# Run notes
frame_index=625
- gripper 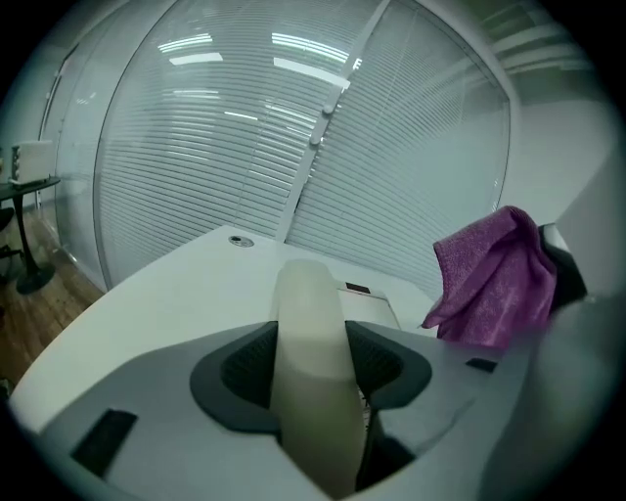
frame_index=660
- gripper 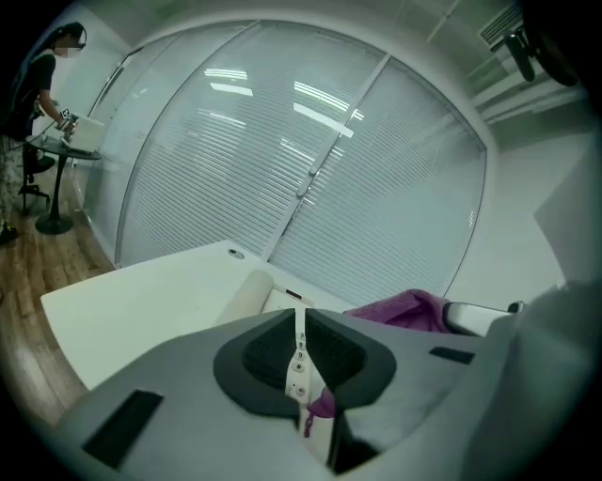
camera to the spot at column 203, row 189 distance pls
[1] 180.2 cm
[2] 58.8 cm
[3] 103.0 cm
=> 2
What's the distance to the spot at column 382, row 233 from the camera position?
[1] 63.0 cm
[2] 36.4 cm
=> 1
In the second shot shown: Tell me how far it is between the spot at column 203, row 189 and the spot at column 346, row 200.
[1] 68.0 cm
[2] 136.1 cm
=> 1
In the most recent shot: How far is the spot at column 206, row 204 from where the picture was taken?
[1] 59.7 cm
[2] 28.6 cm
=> 1
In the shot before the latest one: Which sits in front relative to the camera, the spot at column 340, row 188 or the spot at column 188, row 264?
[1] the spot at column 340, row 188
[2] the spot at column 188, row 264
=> 2
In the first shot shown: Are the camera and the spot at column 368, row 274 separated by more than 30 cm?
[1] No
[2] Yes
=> 2
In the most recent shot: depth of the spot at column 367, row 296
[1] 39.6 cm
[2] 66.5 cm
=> 2
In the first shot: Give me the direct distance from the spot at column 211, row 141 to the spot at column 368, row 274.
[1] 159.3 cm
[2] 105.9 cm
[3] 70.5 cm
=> 3
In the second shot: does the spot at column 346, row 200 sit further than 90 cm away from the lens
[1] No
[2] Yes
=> 1
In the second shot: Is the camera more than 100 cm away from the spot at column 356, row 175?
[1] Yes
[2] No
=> 2
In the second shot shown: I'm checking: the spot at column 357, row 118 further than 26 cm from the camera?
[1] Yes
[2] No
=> 1
